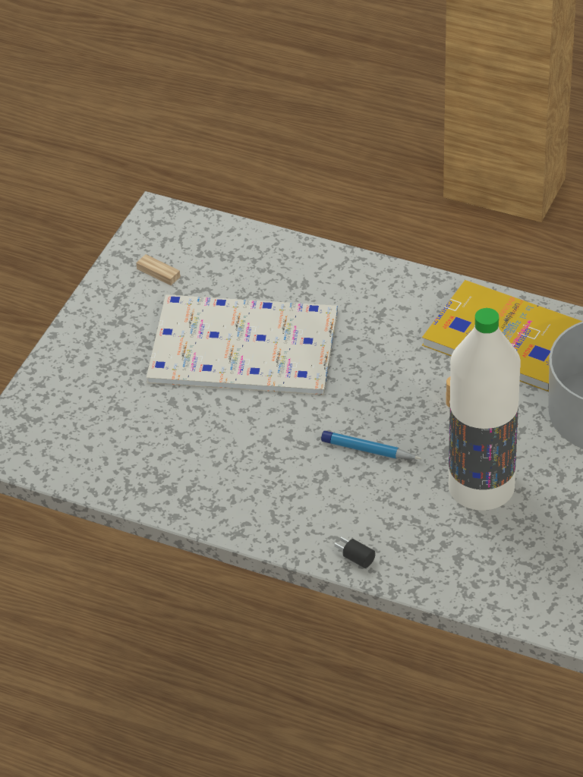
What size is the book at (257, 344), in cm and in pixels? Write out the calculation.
Real size ~ 24.8 cm
Edges: (156, 338), (331, 350)
Apparent size = sqrt((331 - 156)**2 + (350 - 338)**2) = 175 px
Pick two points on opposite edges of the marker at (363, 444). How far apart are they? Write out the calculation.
Real size ~ 13.8 cm
Edges: (321, 435), (420, 458)
Apparent size = sqrt((420 - 321)**2 + (458 - 435)**2) = 102 px
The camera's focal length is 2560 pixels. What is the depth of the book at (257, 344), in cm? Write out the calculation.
Distance from the camera = focal length * real size / apparent size = 2560 * 24.8 / 175 = 362.8 cm
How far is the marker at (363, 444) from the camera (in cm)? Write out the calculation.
Distance from the camera = focal length * real size / apparent size = 2560 * 13.8 / 102 = 346.4 cm
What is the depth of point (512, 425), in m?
3.29
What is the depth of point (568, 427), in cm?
344.1
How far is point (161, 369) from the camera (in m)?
3.56
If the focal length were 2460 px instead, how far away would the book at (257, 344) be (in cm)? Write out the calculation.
Distance from the camera = focal length * real size / apparent size = 2460 * 24.8 / 175 = 348.6 cm
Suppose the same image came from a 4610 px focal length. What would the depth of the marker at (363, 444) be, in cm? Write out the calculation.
Distance from the camera = focal length * real size / apparent size = 4610 * 13.8 / 102 = 623.7 cm
